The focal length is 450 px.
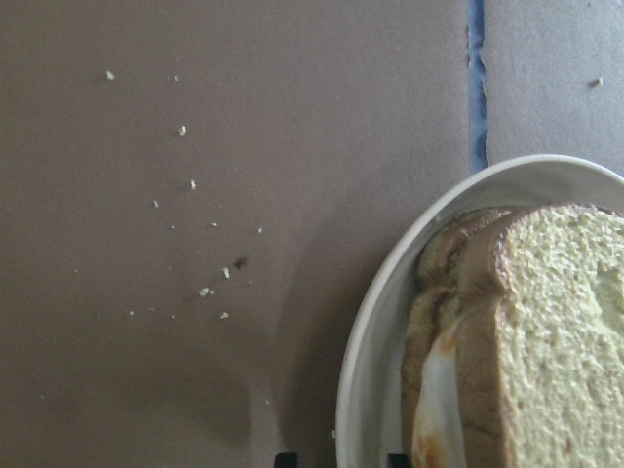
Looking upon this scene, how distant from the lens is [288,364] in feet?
0.568

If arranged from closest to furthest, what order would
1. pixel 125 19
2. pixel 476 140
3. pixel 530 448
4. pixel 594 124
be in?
pixel 530 448 → pixel 125 19 → pixel 476 140 → pixel 594 124

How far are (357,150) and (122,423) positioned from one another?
0.131 metres

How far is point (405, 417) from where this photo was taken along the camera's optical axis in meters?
0.166

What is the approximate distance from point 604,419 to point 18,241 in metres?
0.194

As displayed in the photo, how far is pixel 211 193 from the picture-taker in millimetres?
162

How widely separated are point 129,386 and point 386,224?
0.114 meters

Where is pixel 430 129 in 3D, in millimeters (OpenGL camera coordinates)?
(51, 47, -196)

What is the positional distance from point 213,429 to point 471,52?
0.191 meters

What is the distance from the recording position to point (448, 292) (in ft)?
0.532

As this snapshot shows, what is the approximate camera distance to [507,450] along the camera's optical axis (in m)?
0.129

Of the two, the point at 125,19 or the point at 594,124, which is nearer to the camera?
the point at 125,19

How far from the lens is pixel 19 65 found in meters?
0.141

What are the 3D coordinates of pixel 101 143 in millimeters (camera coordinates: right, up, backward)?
(-69, 31, -150)

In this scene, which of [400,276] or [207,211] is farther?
[400,276]

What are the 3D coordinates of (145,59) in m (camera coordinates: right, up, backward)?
(-0.057, 0.060, -0.154)

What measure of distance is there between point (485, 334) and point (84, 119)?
5.68 inches

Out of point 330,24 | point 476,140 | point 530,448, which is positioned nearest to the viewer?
point 530,448

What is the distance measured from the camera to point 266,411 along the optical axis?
170 mm

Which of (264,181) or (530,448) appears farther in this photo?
(264,181)

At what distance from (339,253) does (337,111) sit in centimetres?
5.7

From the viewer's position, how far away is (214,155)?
163 mm

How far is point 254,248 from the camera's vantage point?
0.168 m
